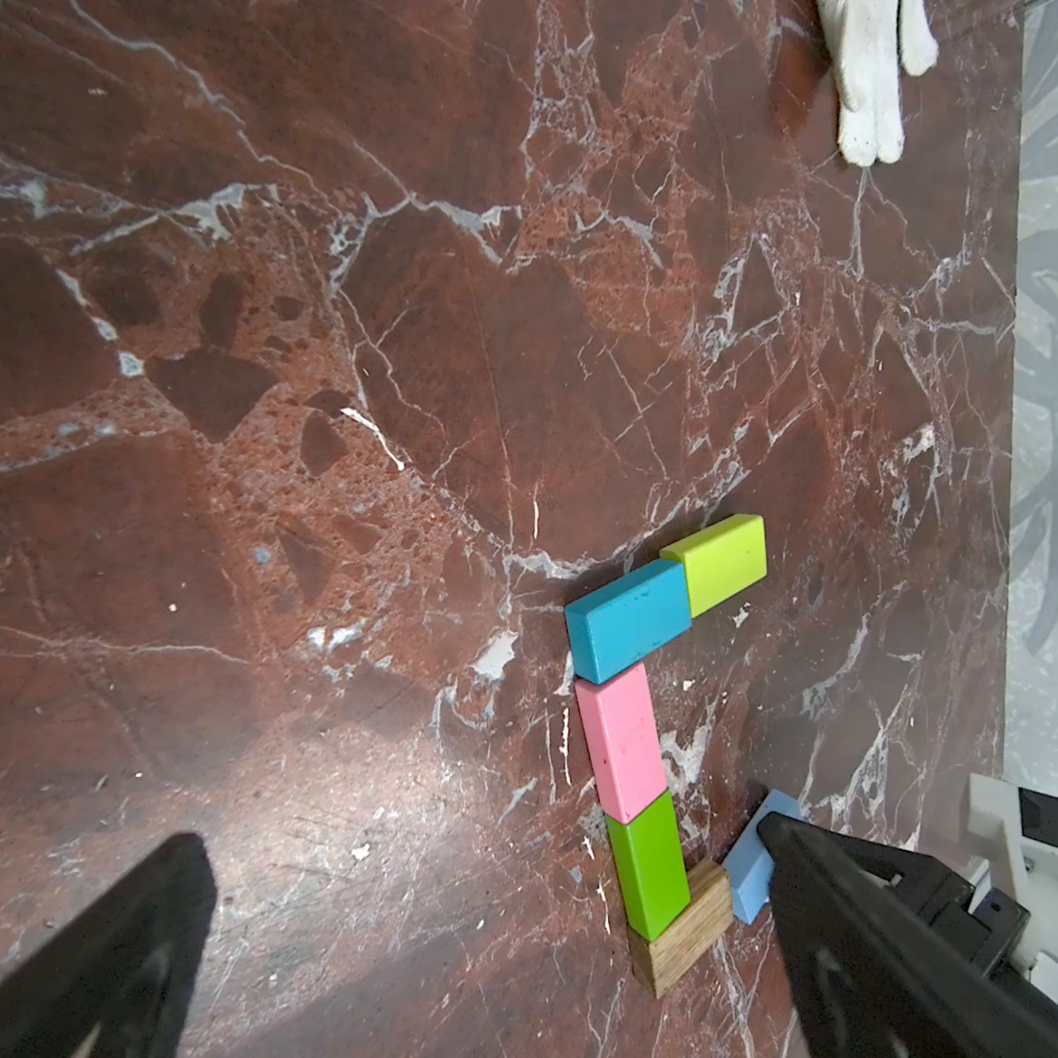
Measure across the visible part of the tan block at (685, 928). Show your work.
True size ≈ 6.3 cm
Edges: (642, 979), (729, 878)
Size in the image = sqrt((729 - 642)^2 + (979 - 878)^2) = 133 px
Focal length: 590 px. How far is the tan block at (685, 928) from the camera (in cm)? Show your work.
Distance = focal length * true size / size in the image = 590 * 6.3 / 133 = 27.9 cm
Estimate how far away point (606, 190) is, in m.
0.244
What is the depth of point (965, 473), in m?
0.474
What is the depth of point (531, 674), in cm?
24.0
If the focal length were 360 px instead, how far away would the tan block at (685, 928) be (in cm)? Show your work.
Distance = focal length * true size / size in the image = 360 * 6.3 / 133 = 17.1 cm
